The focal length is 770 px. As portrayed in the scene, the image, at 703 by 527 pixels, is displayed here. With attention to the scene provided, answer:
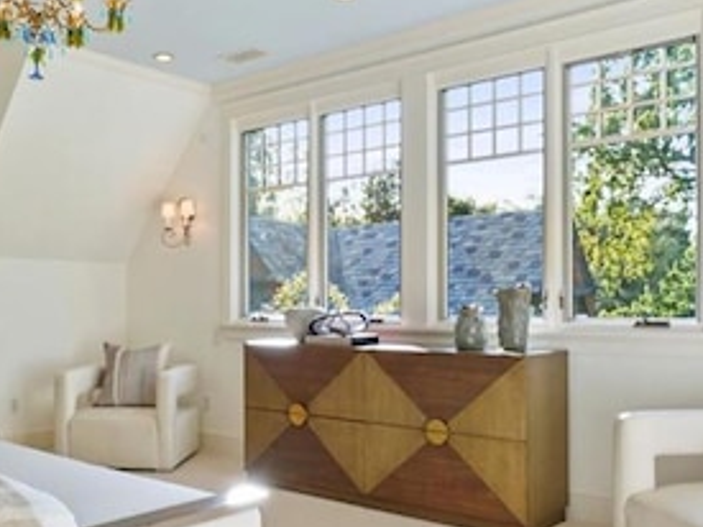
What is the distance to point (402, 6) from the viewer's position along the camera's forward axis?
4349mm

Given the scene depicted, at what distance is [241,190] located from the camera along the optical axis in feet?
18.8

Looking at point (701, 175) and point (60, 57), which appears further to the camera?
point (60, 57)

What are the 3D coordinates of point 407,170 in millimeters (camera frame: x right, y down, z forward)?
(320, -555, 4786)

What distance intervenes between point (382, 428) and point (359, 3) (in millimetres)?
2291

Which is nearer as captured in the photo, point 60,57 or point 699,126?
point 699,126

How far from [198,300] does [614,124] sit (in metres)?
3.17

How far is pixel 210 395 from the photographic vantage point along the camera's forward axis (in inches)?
223

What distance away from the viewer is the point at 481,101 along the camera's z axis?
4.62 meters

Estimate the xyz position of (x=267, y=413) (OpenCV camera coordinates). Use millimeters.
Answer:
(-535, 932, 4702)

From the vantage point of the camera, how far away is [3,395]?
5.44m

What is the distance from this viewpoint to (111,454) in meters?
4.91

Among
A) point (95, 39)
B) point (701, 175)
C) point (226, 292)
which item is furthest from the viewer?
point (226, 292)

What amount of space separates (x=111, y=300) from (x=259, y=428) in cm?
220

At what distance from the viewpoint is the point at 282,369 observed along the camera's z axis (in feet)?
15.2

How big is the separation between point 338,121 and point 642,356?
97.0 inches

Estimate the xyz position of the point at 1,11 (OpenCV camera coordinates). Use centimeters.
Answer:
(-120, -85, 258)

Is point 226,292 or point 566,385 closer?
point 566,385

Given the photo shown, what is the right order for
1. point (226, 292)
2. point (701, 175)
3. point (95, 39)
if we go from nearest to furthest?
point (701, 175)
point (95, 39)
point (226, 292)

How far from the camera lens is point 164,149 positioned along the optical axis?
19.3ft

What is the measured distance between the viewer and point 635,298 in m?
4.07

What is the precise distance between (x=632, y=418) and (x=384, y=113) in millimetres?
2559

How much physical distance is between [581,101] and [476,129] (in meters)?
0.61
